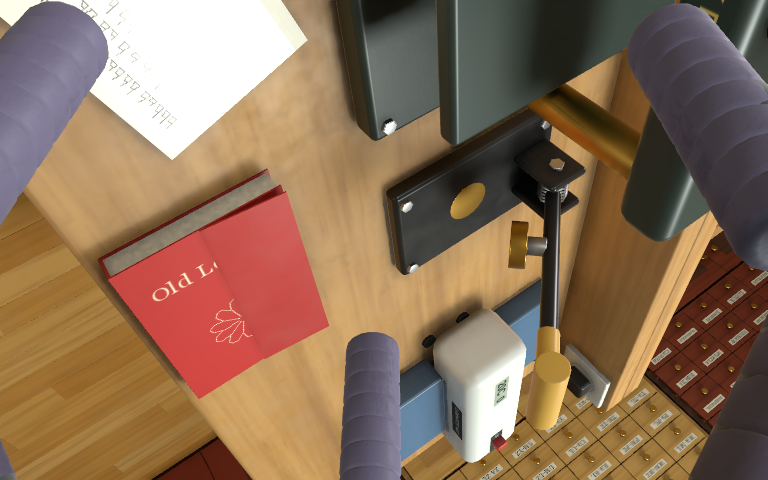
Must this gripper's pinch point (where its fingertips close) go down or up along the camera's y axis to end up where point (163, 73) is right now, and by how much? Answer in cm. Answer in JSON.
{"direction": "up", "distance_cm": 7.3}

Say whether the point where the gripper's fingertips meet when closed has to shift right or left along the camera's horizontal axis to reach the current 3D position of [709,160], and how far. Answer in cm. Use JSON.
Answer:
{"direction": "right", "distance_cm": 4.4}

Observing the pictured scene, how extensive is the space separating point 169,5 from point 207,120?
2.83 inches

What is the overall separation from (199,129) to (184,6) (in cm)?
7.3

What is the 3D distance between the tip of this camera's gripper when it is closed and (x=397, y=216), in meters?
0.40

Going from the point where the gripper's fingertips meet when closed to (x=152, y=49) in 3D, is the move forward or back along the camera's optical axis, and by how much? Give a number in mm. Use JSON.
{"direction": "forward", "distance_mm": 195}

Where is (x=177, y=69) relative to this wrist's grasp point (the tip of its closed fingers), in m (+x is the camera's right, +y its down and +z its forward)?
(-0.106, -0.076, 0.210)

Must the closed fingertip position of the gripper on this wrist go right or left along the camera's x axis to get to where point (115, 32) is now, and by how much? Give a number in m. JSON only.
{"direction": "left", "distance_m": 0.126}

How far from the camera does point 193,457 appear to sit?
88.19 inches

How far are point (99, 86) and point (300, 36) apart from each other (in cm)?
11.4

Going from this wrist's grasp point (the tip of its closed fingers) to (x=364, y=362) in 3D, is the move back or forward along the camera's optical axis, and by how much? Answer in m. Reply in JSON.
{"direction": "forward", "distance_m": 0.029}

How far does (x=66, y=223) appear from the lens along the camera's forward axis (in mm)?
368

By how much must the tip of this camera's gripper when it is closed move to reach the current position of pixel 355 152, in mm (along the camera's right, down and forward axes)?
(-18, -50, 343)

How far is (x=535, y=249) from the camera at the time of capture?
1.737ft

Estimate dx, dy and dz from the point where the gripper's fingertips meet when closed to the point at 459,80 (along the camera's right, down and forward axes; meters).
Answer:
(0.042, -0.068, 0.203)

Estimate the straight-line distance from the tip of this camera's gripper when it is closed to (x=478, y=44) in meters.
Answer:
0.22

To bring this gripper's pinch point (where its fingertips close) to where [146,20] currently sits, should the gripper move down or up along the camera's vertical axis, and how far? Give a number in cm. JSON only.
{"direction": "up", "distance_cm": 9.3}

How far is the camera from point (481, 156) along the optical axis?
1.779ft

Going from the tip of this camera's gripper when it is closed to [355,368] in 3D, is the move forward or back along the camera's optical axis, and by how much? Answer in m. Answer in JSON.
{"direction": "forward", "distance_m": 0.029}

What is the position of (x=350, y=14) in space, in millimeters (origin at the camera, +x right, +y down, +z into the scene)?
(-19, -128, 367)
